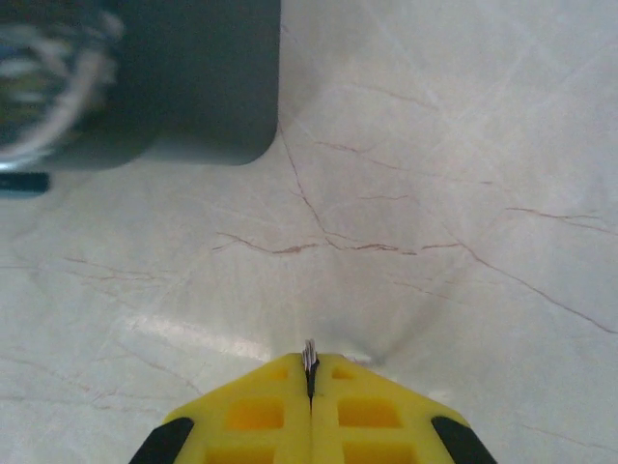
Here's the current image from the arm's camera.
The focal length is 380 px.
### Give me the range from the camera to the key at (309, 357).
8.8 centimetres

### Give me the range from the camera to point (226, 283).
11.5 centimetres

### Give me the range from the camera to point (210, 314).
11.8 centimetres

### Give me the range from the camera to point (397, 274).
10.7 centimetres

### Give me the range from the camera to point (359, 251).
10.7 centimetres

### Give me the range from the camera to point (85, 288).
12.3 centimetres

